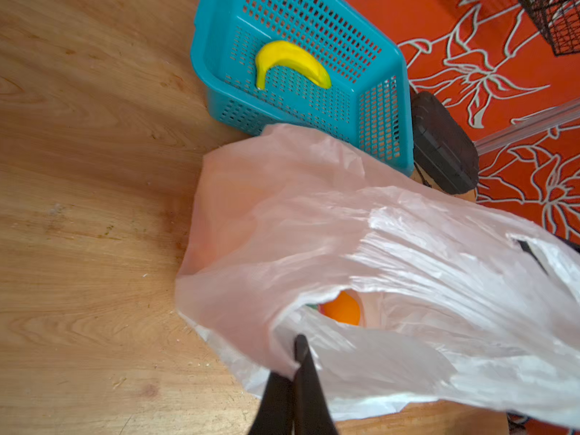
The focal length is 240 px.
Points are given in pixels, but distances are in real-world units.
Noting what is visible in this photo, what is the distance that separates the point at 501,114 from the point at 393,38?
0.423m

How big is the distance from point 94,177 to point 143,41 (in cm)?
18.9

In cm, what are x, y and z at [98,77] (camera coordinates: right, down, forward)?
(-22.8, -15.6, 28.7)

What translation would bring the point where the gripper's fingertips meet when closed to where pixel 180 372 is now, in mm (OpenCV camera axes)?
(-120, 111, 178)

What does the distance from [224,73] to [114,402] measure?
1.316 ft

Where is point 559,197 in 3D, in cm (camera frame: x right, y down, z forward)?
(70.2, -4.9, 62.7)

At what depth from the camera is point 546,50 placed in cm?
50.9

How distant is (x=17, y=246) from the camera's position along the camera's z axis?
0.751ft

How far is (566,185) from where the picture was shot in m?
0.620

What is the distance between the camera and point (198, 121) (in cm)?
33.9

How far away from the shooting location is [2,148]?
236 mm

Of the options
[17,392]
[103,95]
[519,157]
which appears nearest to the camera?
[17,392]

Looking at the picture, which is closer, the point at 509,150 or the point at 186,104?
the point at 186,104

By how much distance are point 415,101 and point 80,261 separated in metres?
0.657

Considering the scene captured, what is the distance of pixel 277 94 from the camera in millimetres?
412

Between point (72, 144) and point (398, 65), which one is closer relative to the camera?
point (72, 144)

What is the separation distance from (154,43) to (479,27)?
23.97 inches

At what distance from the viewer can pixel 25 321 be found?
0.223 m

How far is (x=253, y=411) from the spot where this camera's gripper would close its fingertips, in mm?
273

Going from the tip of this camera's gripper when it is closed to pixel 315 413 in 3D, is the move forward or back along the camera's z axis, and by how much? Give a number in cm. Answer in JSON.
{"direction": "back", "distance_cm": 3.4}

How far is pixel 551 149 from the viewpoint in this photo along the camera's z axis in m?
0.659

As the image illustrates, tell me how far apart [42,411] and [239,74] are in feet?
1.397

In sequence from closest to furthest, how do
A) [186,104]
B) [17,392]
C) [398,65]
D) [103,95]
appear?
[17,392] < [103,95] < [186,104] < [398,65]

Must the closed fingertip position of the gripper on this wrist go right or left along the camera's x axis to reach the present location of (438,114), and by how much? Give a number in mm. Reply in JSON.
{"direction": "right", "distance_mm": 347}

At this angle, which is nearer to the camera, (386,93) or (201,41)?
(201,41)

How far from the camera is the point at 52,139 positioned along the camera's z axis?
0.255 meters

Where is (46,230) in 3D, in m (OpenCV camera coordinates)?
(-0.238, 0.012, 0.241)
